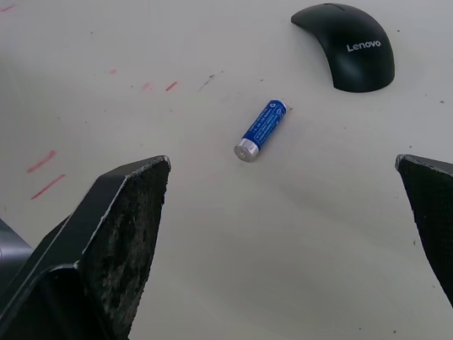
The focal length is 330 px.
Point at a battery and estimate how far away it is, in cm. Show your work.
Pixel: (260, 130)
Edges: (240, 159), (282, 103)
Apparent size = sqrt((282 - 240)^2 + (159 - 103)^2) = 70 px
Real size ≈ 4.9 cm
Distance from the camera = focal length * real size / apparent size = 330 * 4.9 / 70 = 23.1 cm
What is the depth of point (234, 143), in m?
0.22
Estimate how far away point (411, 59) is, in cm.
26.4
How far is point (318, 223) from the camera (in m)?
0.17
